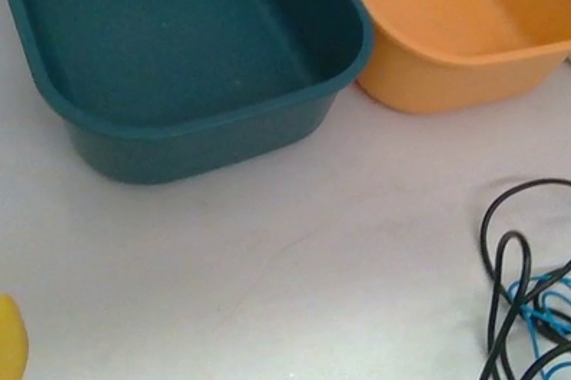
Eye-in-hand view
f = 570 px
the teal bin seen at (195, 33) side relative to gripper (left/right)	left
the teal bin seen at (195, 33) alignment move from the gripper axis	7 centimetres to the left and 3 centimetres down
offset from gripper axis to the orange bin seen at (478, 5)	13 centimetres to the right and 4 centimetres down
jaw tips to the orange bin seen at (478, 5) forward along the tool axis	34 centimetres
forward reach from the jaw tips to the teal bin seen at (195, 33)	26 centimetres
